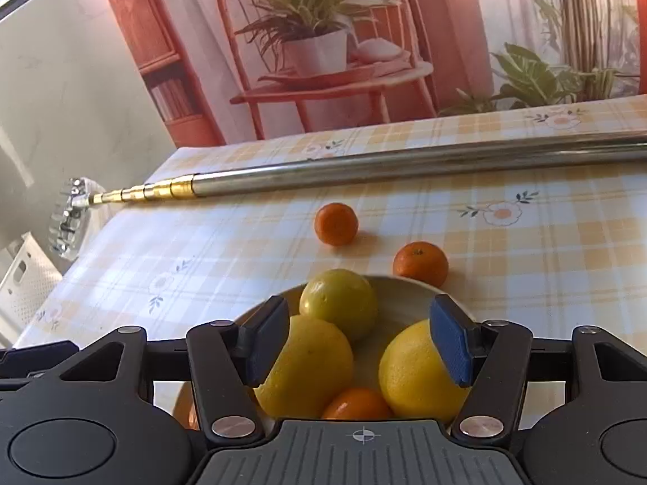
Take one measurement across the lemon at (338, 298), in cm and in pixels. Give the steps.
Actual size ≈ 4.6 cm
Edge pixels: (308, 282), (375, 319)
Size in pixels = √((375 − 308)² + (319 − 282)²) = 77 px
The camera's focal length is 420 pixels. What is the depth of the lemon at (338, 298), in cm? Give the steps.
Distance from the camera = focal length × actual size ÷ size in pixels = 420 × 4.6 ÷ 77 = 25.1 cm
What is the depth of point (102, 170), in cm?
123.0
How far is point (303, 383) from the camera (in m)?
0.195
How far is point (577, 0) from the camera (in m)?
0.575
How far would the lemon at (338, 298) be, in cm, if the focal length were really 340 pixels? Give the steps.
Distance from the camera = focal length × actual size ÷ size in pixels = 340 × 4.6 ÷ 77 = 20.3 cm
